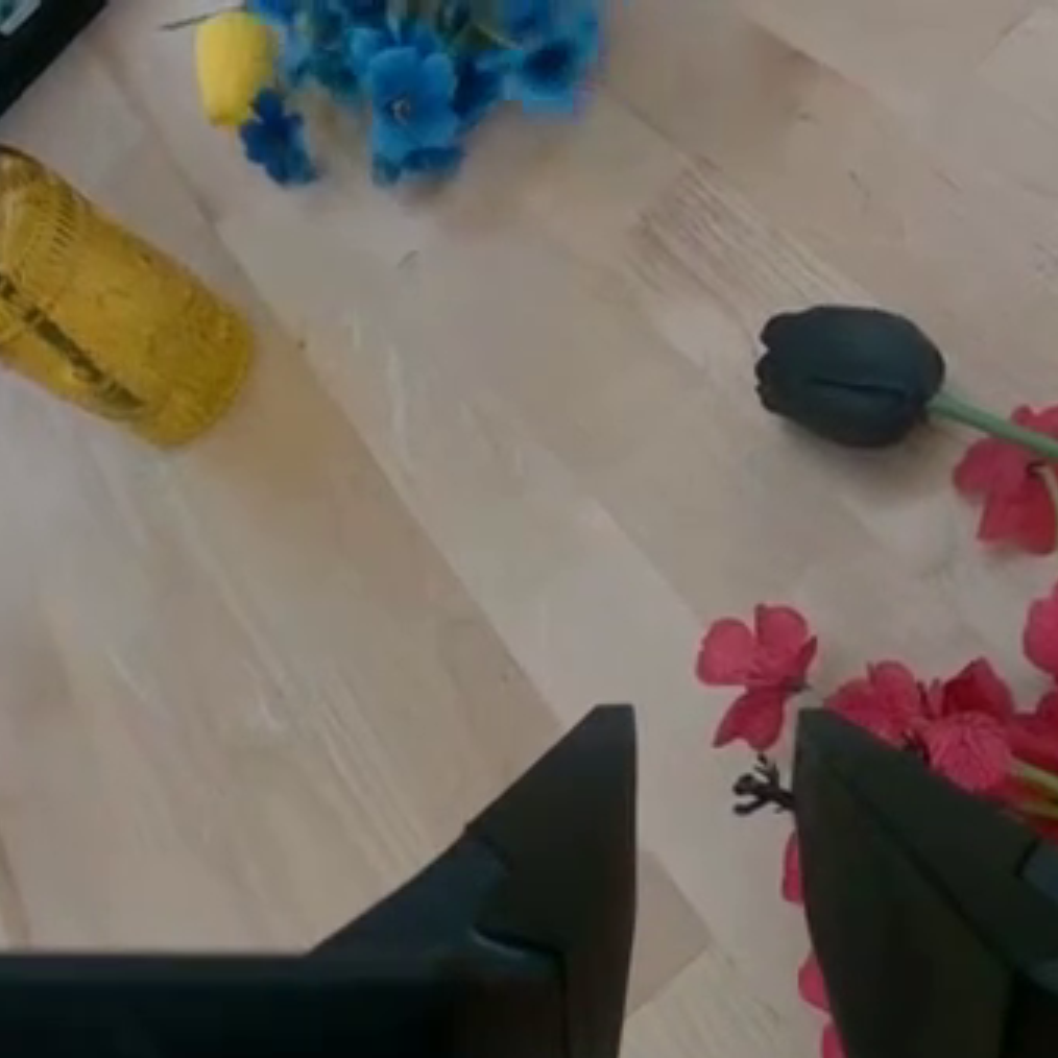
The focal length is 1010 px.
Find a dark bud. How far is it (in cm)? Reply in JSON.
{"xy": [849, 370], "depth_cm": 24.2}
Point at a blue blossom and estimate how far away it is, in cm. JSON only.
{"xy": [270, 136], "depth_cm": 39.7}
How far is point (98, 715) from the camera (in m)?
0.349
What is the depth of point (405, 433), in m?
0.332
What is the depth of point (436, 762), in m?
0.285
